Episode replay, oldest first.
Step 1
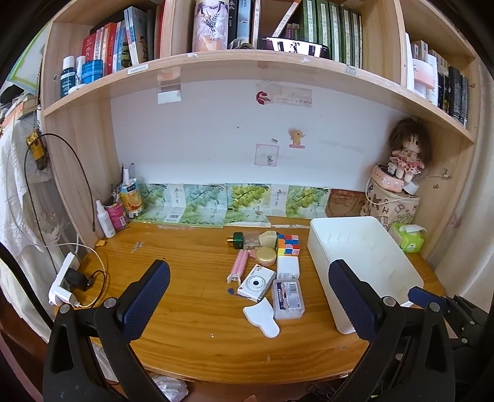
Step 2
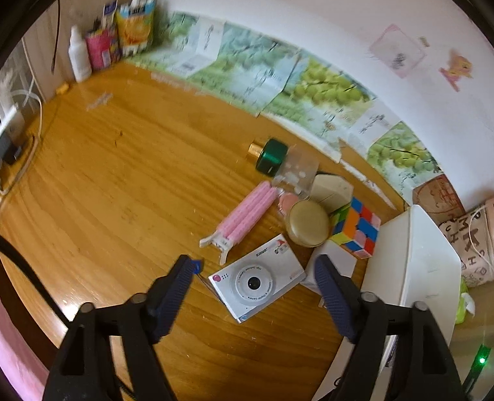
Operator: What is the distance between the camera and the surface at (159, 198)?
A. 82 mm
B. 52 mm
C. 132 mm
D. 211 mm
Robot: D. 211 mm
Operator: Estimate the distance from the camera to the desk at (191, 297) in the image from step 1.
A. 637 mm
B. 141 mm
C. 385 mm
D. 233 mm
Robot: C. 385 mm
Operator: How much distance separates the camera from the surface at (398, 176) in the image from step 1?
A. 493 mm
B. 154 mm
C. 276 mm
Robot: A. 493 mm
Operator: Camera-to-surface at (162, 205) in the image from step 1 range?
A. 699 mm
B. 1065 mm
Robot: A. 699 mm
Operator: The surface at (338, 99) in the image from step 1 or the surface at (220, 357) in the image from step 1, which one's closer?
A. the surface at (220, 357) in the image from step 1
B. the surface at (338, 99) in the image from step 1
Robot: A. the surface at (220, 357) in the image from step 1
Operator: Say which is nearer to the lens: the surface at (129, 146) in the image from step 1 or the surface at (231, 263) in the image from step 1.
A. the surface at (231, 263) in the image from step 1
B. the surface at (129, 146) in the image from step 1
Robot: A. the surface at (231, 263) in the image from step 1
